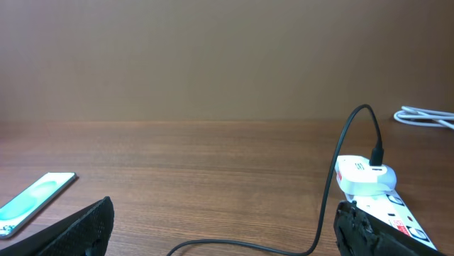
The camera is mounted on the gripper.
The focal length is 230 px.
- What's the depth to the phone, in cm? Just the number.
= 37.5
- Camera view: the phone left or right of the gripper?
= left
